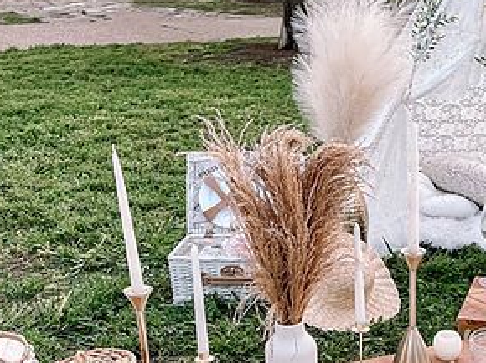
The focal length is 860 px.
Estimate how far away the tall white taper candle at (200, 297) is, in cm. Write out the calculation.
Edges: (191, 246), (204, 362)
Actual span ≈ 30.5 cm
Apparent span = √((204 − 191)² + (362 − 246)²) = 117 px
Depth = focal length × actual span / apparent span = 860 × 30.5 / 117 = 224.2 cm
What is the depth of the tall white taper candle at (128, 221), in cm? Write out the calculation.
Edges: (112, 147), (142, 293)
Actual span ≈ 37.4 cm
Apparent span = √((142 − 112)² + (293 − 147)²) = 149 px
Depth = focal length × actual span / apparent span = 860 × 37.4 / 149 = 215.9 cm
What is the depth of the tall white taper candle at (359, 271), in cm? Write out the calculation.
Edges: (355, 223), (362, 333)
Actual span ≈ 30.3 cm
Apparent span = √((362 − 355)² + (333 − 223)²) = 110 px
Depth = focal length × actual span / apparent span = 860 × 30.3 / 110 = 236.9 cm
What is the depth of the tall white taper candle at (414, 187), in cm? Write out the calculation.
Edges: (414, 121), (413, 255)
Actual span ≈ 36.4 cm
Apparent span = √((414 − 413)² + (255 − 121)²) = 134 px
Depth = focal length × actual span / apparent span = 860 × 36.4 / 134 = 233.6 cm
